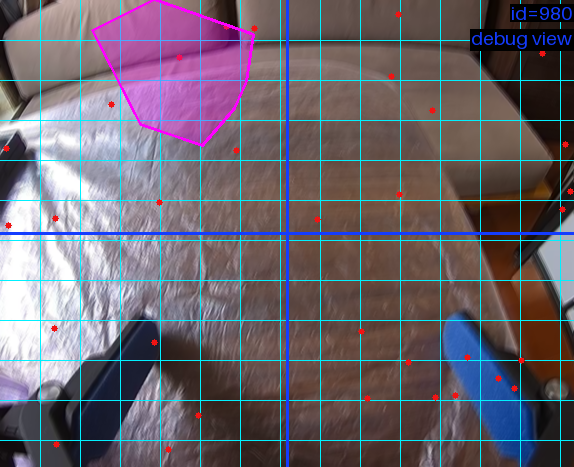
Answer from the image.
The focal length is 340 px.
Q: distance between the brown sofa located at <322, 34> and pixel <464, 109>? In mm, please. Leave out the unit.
546
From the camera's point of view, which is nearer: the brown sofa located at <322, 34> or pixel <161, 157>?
pixel <161, 157>
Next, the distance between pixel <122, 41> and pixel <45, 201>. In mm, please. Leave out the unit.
1163
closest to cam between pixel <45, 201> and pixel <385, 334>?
pixel <385, 334>
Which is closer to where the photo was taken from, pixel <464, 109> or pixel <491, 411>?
pixel <491, 411>
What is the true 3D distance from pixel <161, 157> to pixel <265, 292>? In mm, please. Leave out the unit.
93
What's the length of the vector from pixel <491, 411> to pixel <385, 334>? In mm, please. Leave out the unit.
48
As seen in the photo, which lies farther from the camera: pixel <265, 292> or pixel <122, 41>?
pixel <122, 41>
